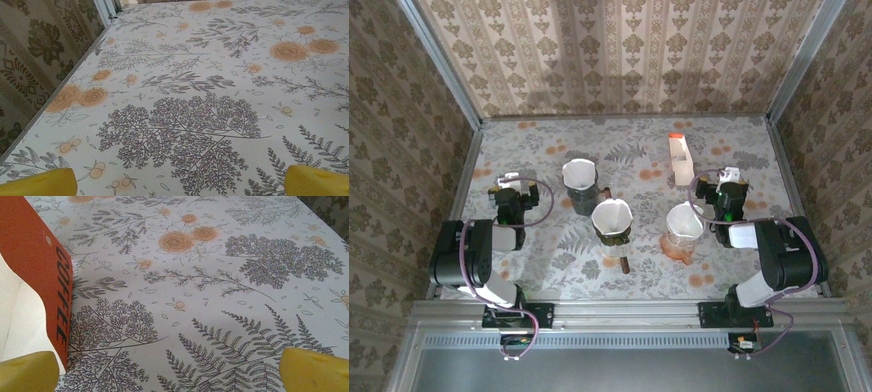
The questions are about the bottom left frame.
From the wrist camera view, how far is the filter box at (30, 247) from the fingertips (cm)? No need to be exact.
Around 13 cm to the filter box at (30, 247).

